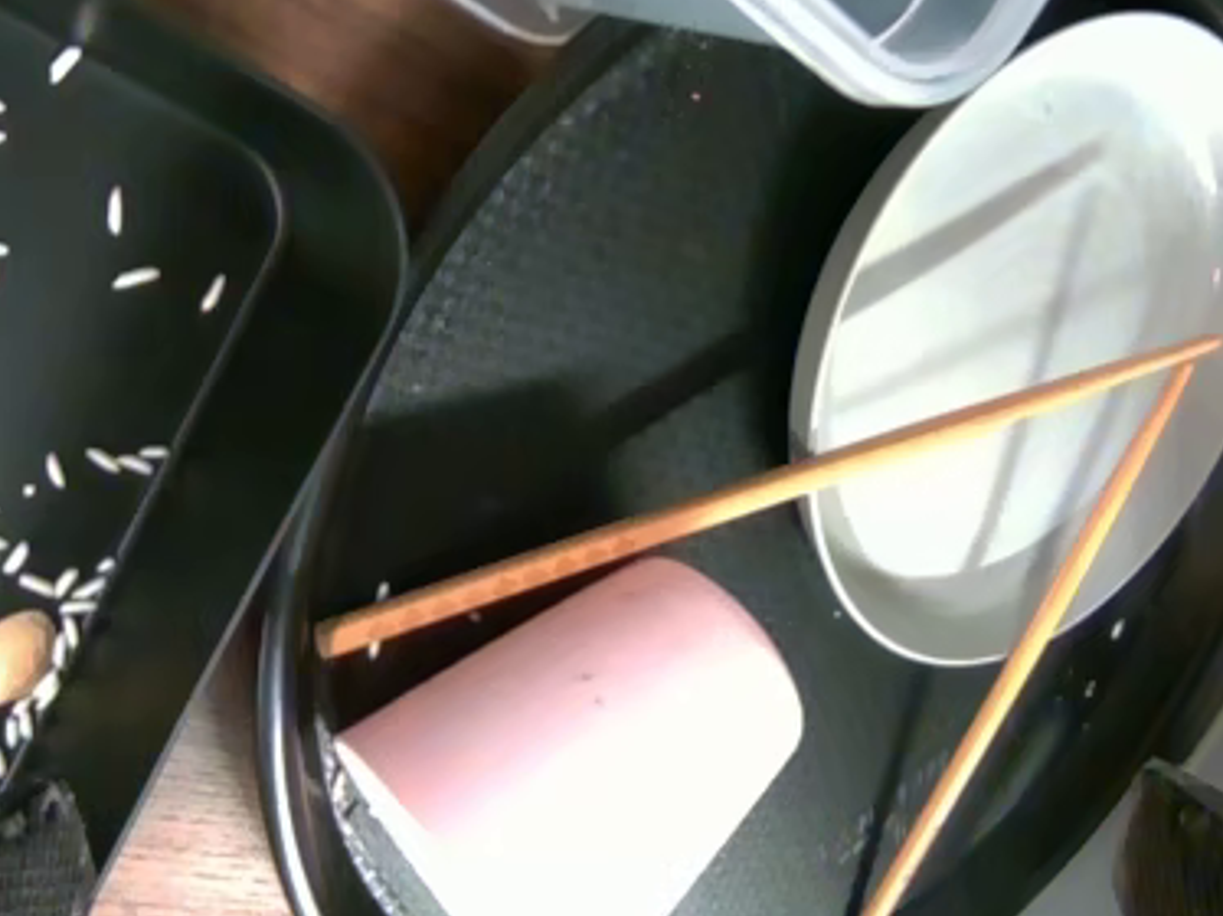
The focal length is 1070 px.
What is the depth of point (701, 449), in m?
0.269
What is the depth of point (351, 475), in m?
0.221
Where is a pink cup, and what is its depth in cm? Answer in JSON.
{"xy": [560, 773], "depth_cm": 20.4}
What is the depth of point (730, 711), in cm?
22.6
